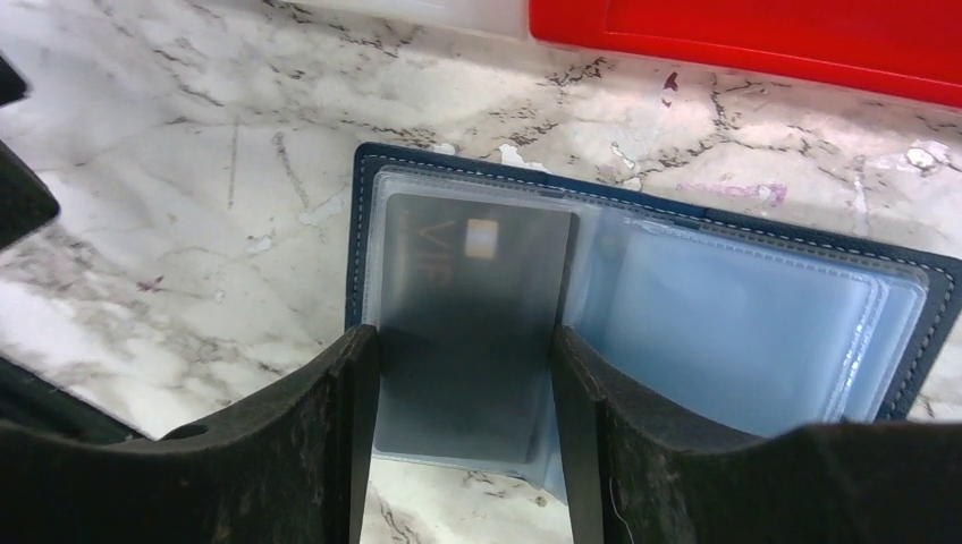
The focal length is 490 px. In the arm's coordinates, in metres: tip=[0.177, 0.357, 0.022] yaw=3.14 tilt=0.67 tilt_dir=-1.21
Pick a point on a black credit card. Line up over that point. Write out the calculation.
Black credit card: pixel (475, 254)
Going straight down, the gripper lands at: (466, 337)
Offset right in the image: about 0.004 m
Offset up in the image: about 0.027 m
Image right, in the arm's axes = (cos(yaw), sin(yaw)) = (cos(3.14), sin(3.14)) = (-1.000, 0.002)
Image up, in the arm's axes = (-sin(yaw), cos(yaw)) = (-0.002, -1.000)
Move = offset right * image right + offset up * image up = 0.004 * (-1.000, 0.002) + 0.027 * (-0.002, -1.000) = (-0.004, -0.027) m
New position = tip + move = (0.177, 0.357) + (-0.004, -0.027) = (0.173, 0.330) m
Distance to move = sqrt((-0.004)^2 + (-0.027)^2) = 0.027 m
Already lined up (within 0.02 m)? 0.027 >= 0.02, so no
